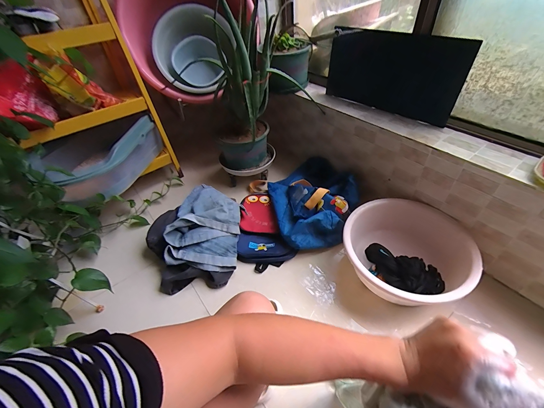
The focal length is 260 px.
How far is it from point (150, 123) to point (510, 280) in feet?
4.850

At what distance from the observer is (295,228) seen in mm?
924

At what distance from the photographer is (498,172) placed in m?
0.705

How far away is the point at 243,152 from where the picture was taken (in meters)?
1.177

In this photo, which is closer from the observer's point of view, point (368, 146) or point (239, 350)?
point (239, 350)

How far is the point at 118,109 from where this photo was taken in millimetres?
1048

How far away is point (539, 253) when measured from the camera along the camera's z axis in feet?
2.322

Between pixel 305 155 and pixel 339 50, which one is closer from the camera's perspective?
pixel 339 50

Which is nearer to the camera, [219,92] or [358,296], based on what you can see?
[358,296]

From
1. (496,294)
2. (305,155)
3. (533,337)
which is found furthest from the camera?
(305,155)

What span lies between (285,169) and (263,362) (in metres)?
1.076

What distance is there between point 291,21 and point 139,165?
96.4 cm

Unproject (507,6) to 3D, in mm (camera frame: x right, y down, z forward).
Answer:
(614, -515, 670)

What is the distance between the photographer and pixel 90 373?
0.577 ft

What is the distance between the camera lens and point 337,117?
1054 millimetres

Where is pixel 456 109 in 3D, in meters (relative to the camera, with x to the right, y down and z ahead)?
(0.619, -0.319, 0.865)

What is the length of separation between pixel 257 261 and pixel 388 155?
0.618 meters

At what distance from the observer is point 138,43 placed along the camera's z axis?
117.7 centimetres

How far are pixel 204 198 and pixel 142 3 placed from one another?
2.872ft

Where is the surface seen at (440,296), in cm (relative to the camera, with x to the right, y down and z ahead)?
(44.4, 24.3, 67.6)

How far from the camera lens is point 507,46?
2.298 feet

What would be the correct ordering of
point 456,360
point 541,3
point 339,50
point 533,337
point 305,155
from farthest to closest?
point 305,155
point 339,50
point 533,337
point 541,3
point 456,360

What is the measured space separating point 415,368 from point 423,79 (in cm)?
90.4
